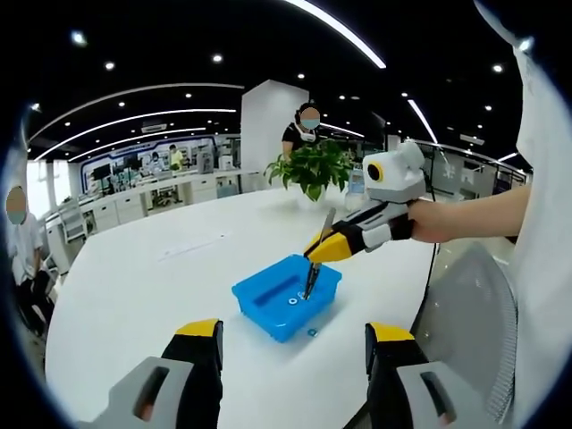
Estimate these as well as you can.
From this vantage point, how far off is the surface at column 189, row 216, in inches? 31.2 inches
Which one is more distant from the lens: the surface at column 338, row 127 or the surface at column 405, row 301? The surface at column 338, row 127
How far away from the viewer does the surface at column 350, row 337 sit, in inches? 10.3 inches
